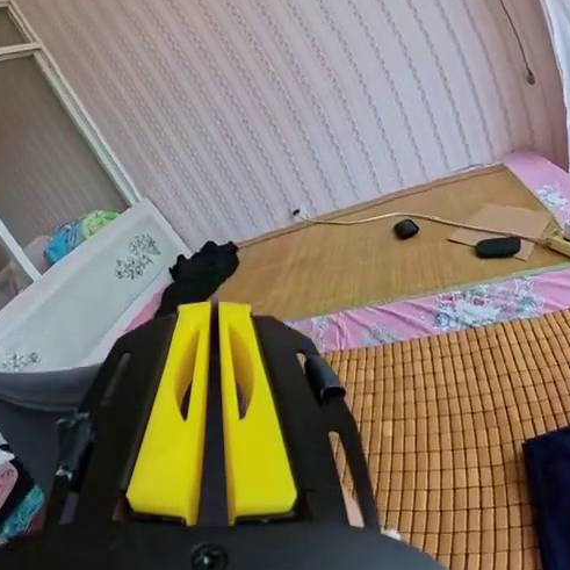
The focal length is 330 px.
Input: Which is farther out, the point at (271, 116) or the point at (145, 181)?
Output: the point at (145, 181)
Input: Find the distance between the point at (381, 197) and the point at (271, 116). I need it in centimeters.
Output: 81 cm
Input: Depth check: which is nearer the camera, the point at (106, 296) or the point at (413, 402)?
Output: the point at (413, 402)
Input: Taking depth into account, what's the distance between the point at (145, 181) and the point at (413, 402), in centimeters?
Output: 228 cm
